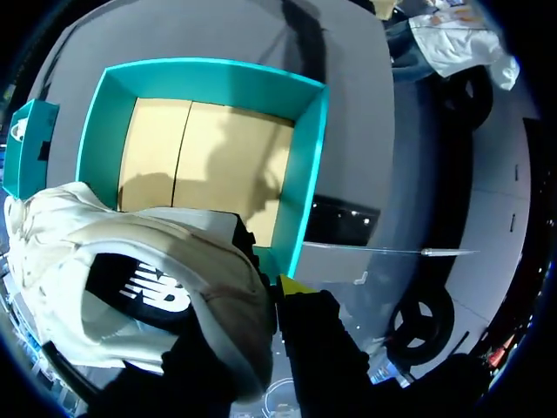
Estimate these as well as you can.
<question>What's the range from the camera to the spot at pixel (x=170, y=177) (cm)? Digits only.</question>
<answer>32.0</answer>
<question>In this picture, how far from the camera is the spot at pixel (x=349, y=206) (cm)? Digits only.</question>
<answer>40.2</answer>
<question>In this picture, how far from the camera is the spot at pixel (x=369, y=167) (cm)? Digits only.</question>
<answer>39.6</answer>
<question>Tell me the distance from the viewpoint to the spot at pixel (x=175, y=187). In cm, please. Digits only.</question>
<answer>32.6</answer>
